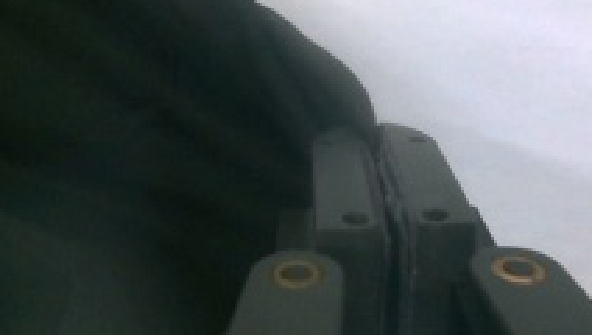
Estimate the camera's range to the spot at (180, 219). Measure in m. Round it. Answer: 0.12 m.
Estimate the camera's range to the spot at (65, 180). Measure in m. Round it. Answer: 0.13 m.
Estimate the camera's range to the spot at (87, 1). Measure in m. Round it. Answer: 0.14 m.
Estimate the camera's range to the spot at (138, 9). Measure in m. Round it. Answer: 0.14 m.
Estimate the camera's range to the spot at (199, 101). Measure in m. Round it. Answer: 0.13 m.
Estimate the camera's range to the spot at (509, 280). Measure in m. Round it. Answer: 0.07 m.
